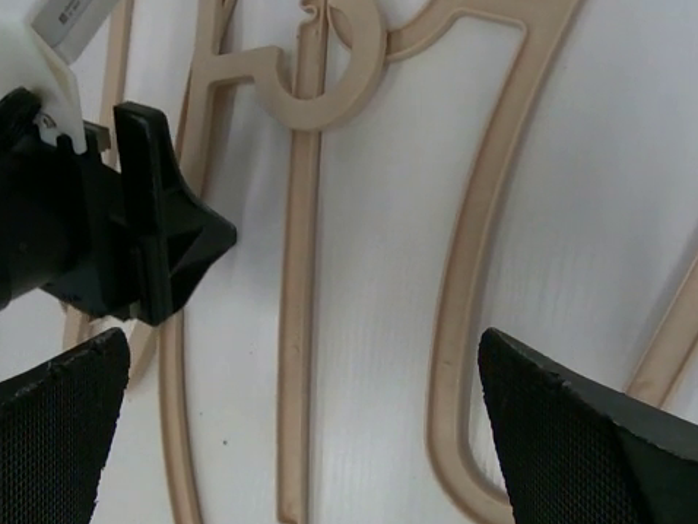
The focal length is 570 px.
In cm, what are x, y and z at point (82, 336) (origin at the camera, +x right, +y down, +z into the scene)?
(-18.8, 5.3, 39.2)

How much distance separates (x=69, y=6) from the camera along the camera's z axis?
19.4 centimetres

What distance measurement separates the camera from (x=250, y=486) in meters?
0.31

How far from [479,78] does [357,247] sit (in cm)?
9.9

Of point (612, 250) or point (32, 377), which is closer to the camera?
point (32, 377)

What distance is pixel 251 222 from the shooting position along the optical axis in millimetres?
328

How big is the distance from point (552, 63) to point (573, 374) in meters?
0.18

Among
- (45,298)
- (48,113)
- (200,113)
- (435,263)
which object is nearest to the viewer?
(48,113)

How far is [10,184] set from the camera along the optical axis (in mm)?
206

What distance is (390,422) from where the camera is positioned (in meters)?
0.28

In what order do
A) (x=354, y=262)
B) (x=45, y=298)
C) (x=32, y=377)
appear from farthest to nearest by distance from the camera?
1. (x=45, y=298)
2. (x=354, y=262)
3. (x=32, y=377)

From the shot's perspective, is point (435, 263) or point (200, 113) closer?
point (435, 263)

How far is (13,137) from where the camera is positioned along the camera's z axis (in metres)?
0.21

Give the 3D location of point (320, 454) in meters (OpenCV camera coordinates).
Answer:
(-0.015, 0.099, 0.294)

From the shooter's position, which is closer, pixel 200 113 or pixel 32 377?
pixel 32 377

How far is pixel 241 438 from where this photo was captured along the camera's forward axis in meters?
0.32

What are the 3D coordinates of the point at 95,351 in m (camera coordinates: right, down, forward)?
(-0.056, 0.020, 0.124)

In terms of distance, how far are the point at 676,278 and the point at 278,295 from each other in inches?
7.40

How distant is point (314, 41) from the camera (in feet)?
1.03

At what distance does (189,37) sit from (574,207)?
0.26 metres

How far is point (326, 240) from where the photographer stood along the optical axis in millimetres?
303

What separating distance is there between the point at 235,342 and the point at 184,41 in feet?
0.66

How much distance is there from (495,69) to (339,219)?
4.09 inches
